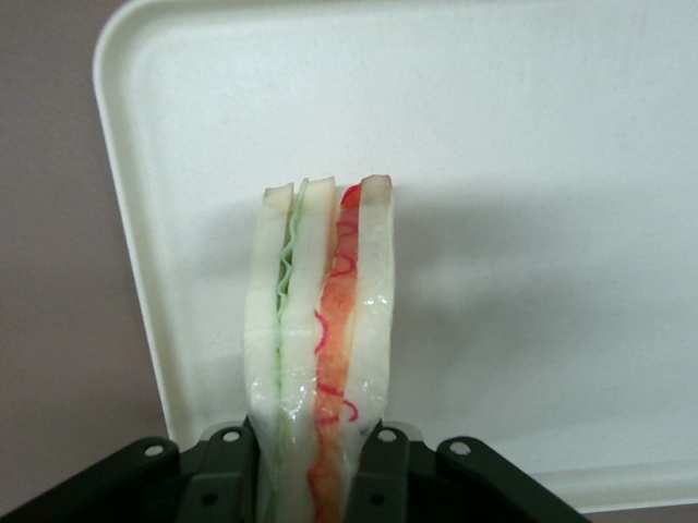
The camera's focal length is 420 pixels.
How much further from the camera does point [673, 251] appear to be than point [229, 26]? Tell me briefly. The difference in camera distance, point [673, 251] minus point [229, 26], is 3.2 cm.
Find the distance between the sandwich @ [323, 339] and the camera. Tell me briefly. Relative to the camera, the sandwich @ [323, 339] sits at a depth of 12.3 cm.
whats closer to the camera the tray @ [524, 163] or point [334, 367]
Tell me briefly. The nearer to the camera, of the tray @ [524, 163] and point [334, 367], is point [334, 367].
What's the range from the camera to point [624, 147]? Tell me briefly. Point [624, 147] has a depth from the camera of 19.5 cm.
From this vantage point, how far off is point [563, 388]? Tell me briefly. The estimated depth of point [563, 388] from the camera is 22.3 cm.
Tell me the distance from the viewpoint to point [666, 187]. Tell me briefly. Point [666, 187] is at a depth of 20.0 cm.
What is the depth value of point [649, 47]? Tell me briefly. The camera sees point [649, 47] at a depth of 18.5 cm.
